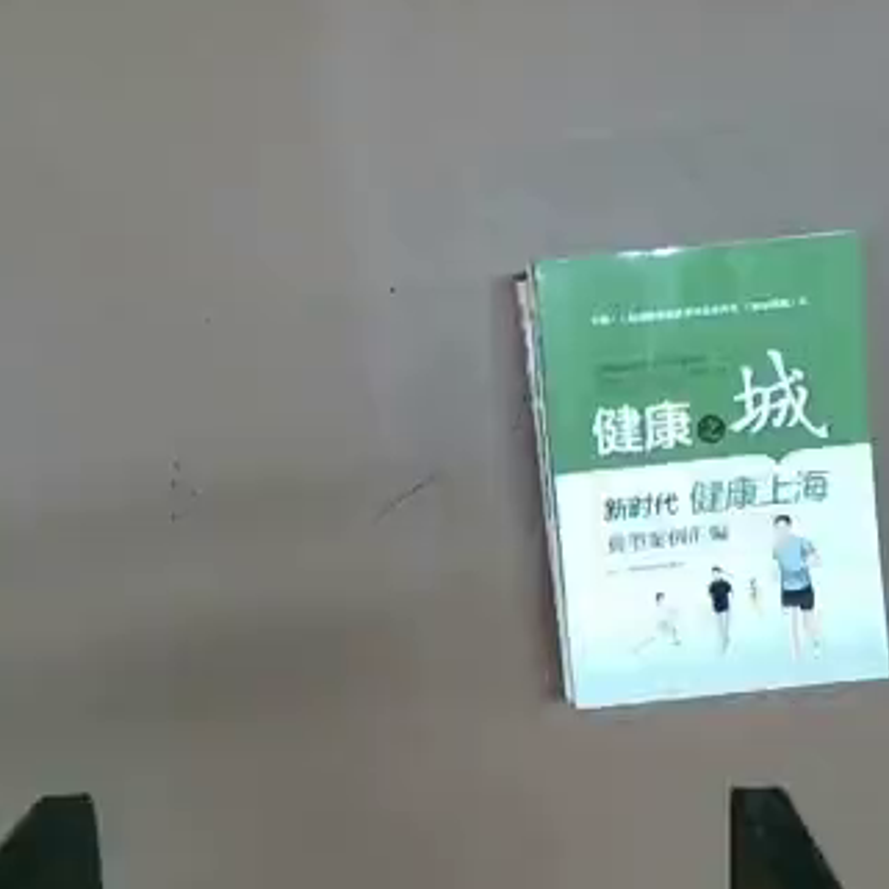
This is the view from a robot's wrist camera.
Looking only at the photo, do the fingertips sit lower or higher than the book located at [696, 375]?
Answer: lower
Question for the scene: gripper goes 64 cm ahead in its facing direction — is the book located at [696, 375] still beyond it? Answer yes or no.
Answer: no
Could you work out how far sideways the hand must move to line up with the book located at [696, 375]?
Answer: 12 cm right
